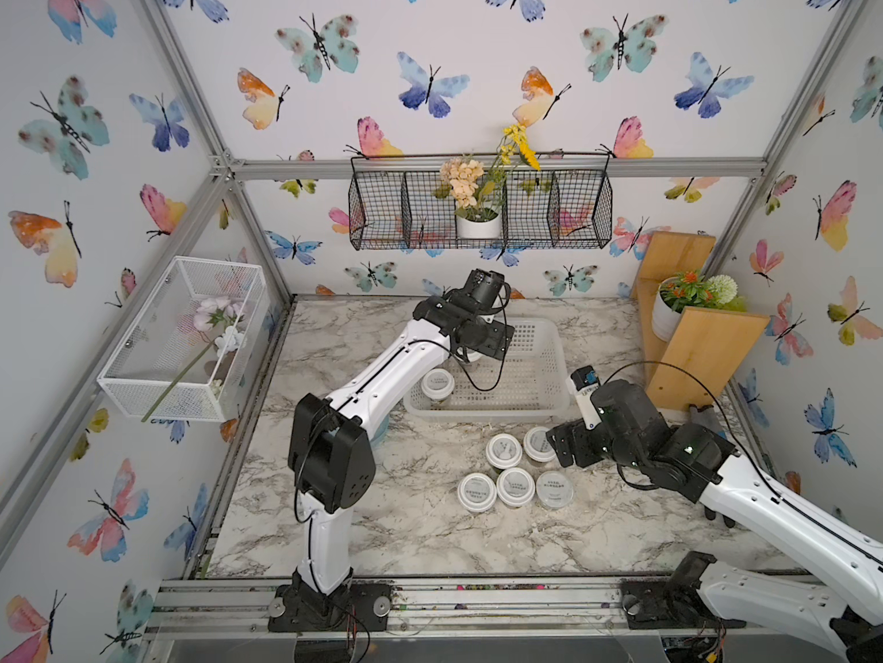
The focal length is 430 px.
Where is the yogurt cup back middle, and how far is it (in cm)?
(502, 450), 87.1 cm
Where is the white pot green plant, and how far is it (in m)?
(674, 293), 0.943 m
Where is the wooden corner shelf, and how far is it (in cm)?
(705, 352), 85.8 cm
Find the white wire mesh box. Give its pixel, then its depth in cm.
(196, 340), 75.2 cm
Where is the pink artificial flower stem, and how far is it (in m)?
(218, 321), 0.766 m
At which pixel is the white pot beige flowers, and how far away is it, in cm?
(475, 187), 84.1 cm
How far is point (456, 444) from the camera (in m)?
0.953
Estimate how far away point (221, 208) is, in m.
0.984
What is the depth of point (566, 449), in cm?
68.2
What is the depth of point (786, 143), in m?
0.898
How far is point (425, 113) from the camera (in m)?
0.887
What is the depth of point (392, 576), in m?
0.791
